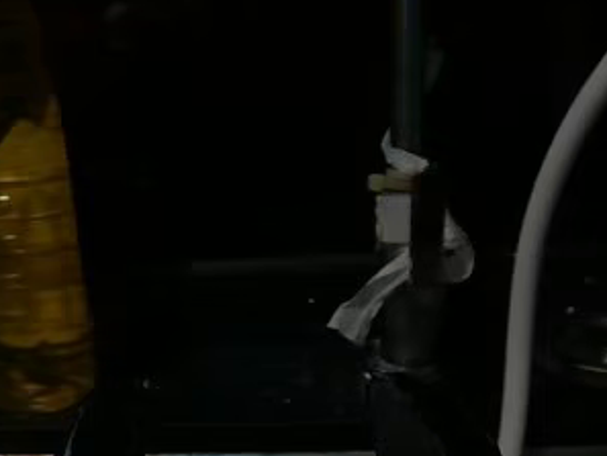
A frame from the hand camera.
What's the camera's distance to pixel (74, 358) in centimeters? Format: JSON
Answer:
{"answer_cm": 43.7}
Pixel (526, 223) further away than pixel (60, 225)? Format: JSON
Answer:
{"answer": false}
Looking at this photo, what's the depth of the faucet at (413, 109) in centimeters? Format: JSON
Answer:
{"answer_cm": 40.4}
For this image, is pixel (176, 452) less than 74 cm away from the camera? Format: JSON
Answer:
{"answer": true}
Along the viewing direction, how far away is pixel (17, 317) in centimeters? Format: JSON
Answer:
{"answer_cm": 43.0}
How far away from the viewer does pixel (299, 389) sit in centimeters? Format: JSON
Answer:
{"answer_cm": 44.4}
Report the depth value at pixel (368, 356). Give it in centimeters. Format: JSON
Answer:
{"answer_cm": 45.3}
